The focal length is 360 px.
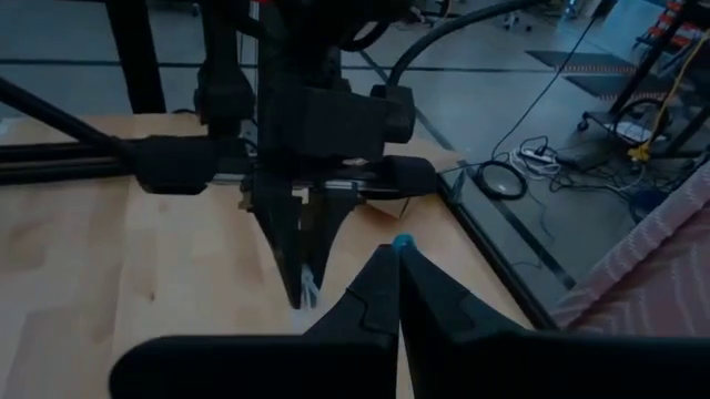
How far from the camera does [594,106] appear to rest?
122.94 inches

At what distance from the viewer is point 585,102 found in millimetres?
3154

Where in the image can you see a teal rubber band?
(402, 241)

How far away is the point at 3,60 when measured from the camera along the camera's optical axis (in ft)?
6.766

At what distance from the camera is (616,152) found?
96.93 inches

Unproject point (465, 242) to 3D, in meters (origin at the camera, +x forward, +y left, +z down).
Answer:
(0.606, -0.180, 0.068)

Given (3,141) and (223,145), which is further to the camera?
(3,141)

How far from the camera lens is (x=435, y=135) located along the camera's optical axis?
2314 millimetres

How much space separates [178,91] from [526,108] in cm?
252.7

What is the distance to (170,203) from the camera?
551 mm

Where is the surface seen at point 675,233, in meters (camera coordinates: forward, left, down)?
(0.847, -0.752, 0.076)

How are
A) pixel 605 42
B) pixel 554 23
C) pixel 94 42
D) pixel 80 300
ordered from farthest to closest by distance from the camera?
pixel 554 23 > pixel 605 42 > pixel 94 42 > pixel 80 300

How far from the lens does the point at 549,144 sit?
246.6 centimetres

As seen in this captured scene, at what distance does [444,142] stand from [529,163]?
0.543 metres

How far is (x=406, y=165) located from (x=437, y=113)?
2.424 meters

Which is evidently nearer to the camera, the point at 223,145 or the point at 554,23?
the point at 223,145

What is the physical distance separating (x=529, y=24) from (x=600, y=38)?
0.906m

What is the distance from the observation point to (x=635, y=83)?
2.581 m
